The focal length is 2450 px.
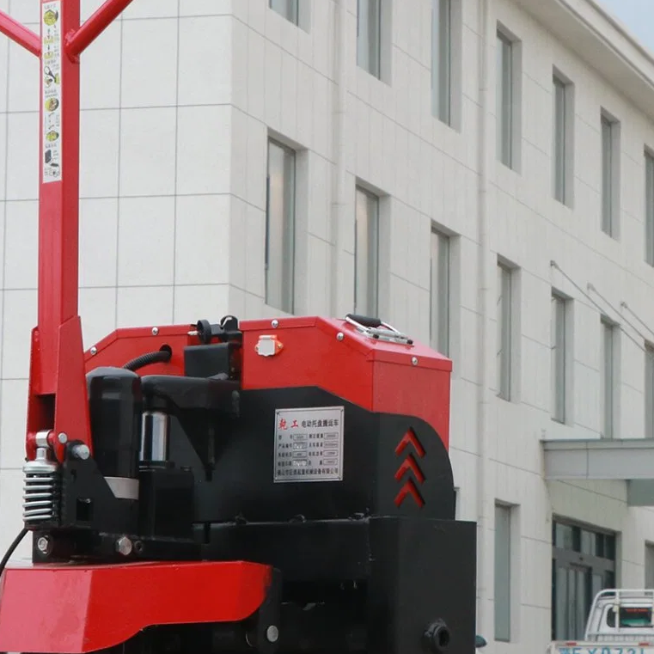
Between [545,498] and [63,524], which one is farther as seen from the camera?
[545,498]

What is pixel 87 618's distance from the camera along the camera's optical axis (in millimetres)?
9281

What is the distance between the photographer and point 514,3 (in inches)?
1528

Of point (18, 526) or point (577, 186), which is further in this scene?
point (577, 186)

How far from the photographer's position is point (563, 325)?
4138cm

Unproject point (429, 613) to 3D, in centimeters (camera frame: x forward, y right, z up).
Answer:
(1000, 42, -117)

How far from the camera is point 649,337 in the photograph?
150 ft

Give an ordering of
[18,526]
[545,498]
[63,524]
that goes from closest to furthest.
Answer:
1. [63,524]
2. [18,526]
3. [545,498]

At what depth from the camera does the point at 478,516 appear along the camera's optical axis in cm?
3636

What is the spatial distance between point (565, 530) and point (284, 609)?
31486mm

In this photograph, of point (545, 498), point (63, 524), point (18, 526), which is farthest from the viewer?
point (545, 498)

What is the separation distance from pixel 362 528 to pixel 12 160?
19588 millimetres

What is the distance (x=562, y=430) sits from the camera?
4063 centimetres

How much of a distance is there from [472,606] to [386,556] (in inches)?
22.0

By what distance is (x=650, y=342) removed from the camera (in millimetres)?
45952

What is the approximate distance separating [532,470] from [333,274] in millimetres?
9237

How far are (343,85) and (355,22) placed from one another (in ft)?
3.61

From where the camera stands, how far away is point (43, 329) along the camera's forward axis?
947 cm

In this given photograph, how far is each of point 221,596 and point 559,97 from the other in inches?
1282

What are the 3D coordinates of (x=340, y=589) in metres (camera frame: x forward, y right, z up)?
(9.98, 0.06, -1.07)

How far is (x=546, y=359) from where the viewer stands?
131ft

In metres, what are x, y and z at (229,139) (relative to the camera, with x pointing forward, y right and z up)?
(28.01, -1.11, 2.14)

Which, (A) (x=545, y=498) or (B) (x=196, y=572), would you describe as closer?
(B) (x=196, y=572)
